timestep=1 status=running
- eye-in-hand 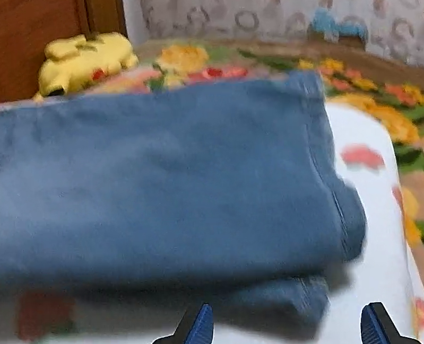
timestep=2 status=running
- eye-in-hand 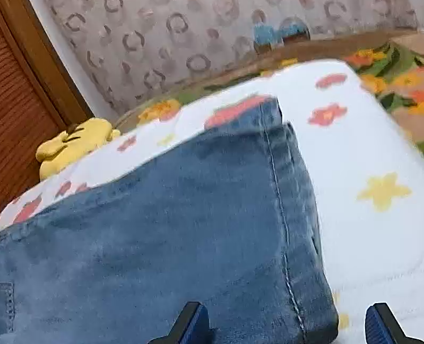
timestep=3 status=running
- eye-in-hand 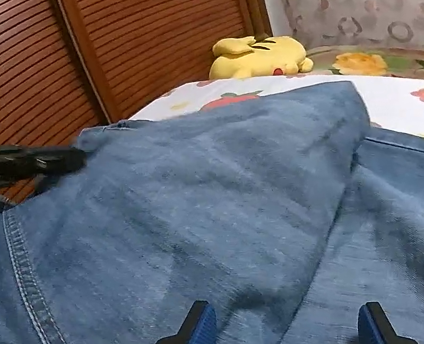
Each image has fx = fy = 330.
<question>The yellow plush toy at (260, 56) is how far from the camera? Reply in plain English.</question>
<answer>The yellow plush toy at (260, 56) sits about 3.4 feet away.</answer>
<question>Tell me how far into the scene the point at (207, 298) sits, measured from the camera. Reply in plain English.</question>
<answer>0.4 feet, roughly.</answer>
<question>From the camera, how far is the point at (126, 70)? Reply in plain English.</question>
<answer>3.0 feet, roughly.</answer>
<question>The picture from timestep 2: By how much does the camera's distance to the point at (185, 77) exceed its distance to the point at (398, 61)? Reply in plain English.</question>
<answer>Roughly 4.2 feet farther from the camera.</answer>
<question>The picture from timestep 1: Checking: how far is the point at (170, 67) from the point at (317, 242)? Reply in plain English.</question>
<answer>About 3.7 feet.</answer>
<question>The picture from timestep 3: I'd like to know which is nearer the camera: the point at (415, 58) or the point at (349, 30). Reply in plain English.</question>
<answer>Looks like the point at (415, 58).</answer>
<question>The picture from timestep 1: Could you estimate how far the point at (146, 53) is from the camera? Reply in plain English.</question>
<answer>Maybe 4.4 feet.</answer>
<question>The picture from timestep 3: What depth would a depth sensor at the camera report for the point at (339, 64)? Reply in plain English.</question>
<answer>Looks like 3.7 feet.</answer>
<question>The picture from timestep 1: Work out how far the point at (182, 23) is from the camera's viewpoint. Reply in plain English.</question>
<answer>That's 6.8 feet.</answer>
